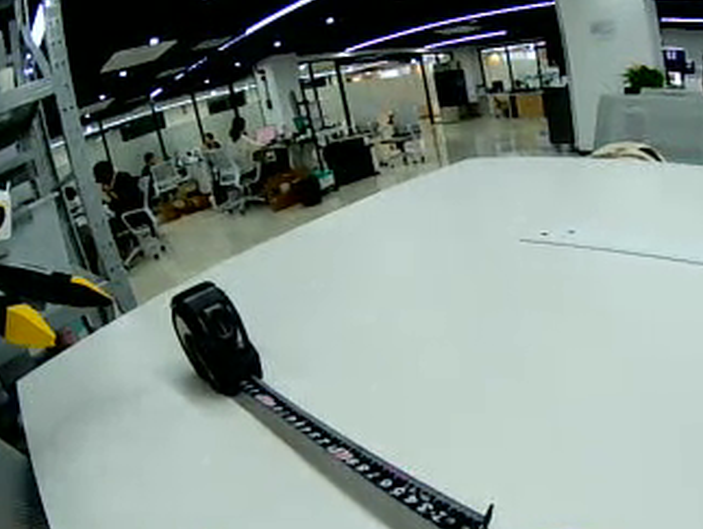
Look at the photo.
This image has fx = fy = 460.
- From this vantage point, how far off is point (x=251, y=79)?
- 608.5 centimeters
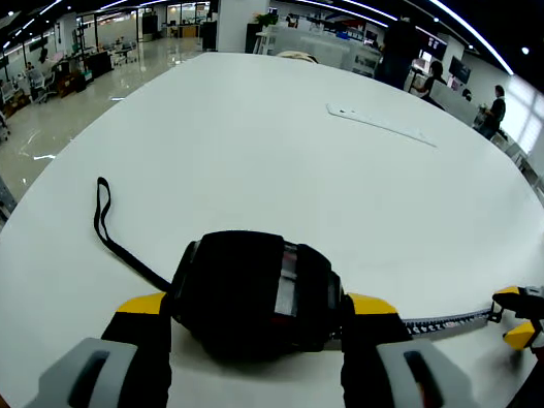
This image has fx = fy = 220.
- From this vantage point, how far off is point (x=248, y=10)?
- 340.0 centimeters
